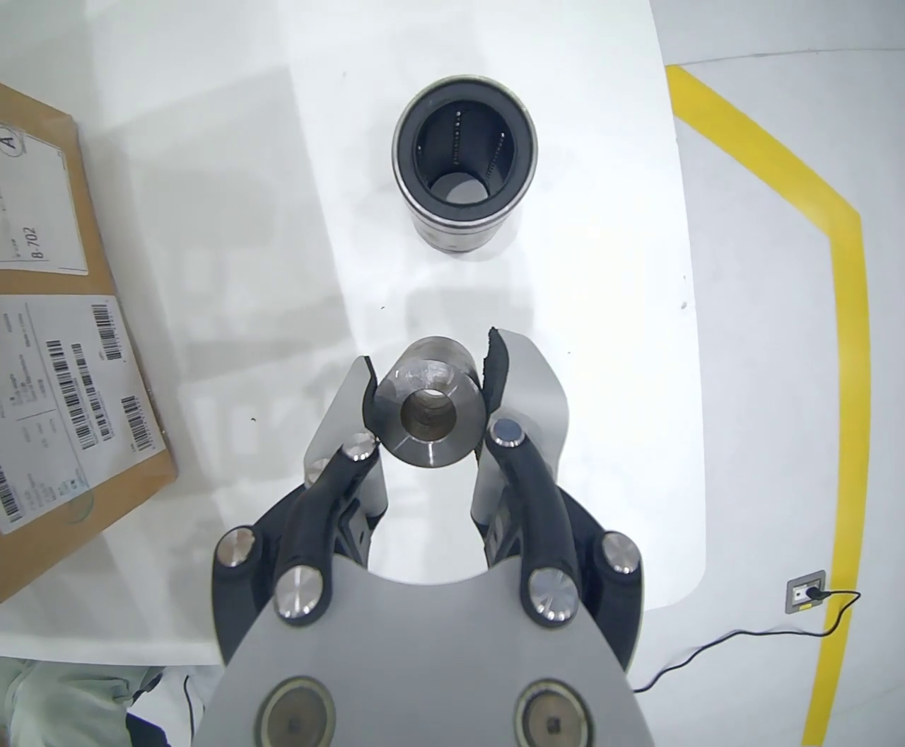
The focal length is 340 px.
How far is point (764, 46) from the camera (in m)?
0.647
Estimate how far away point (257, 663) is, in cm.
5.0
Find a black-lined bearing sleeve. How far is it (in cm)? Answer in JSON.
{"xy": [464, 185], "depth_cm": 18.1}
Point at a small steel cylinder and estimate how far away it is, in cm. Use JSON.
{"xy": [432, 414], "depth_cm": 10.2}
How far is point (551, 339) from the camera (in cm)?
19.5
